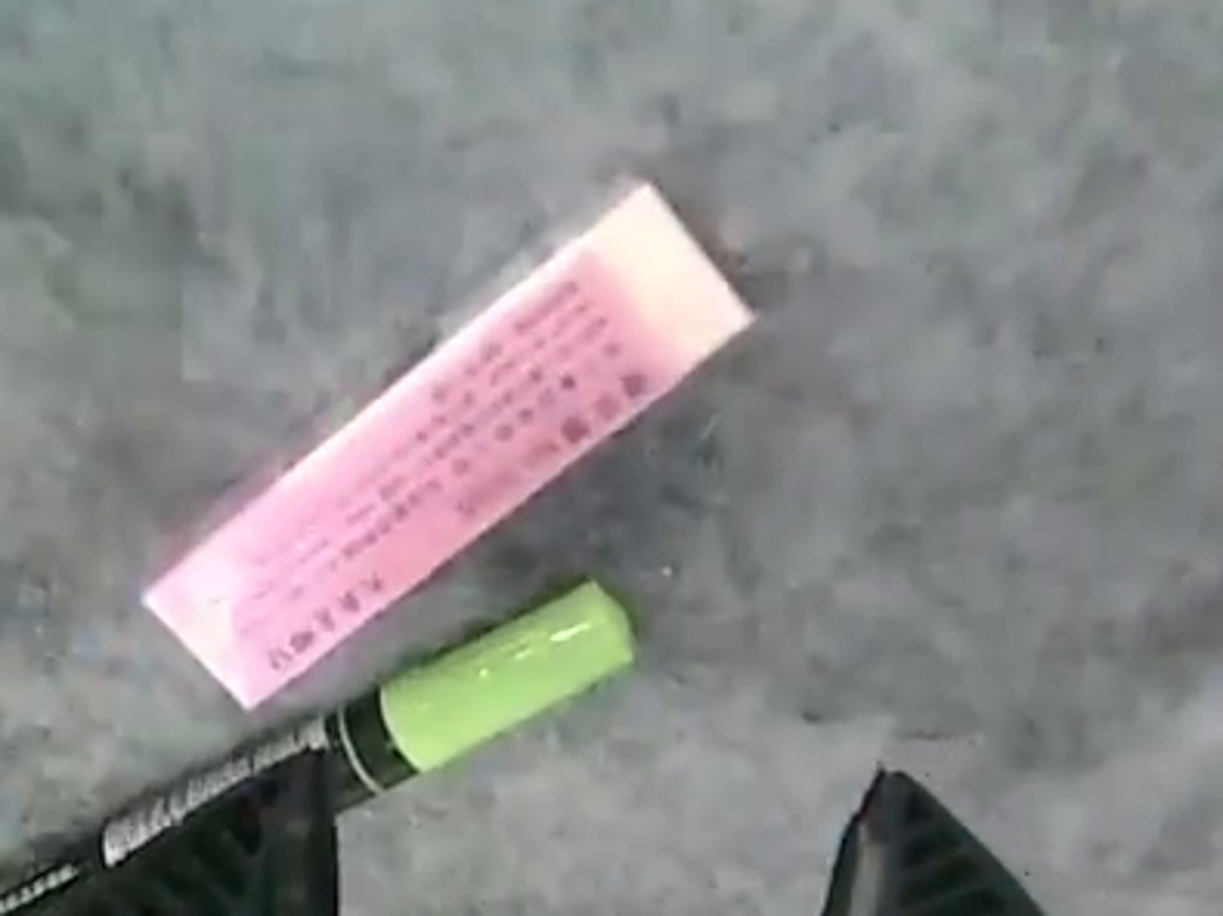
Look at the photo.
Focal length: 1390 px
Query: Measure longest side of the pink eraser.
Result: 6.2 cm
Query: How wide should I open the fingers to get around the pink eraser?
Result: 1.6 cm
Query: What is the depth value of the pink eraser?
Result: 12.5 cm
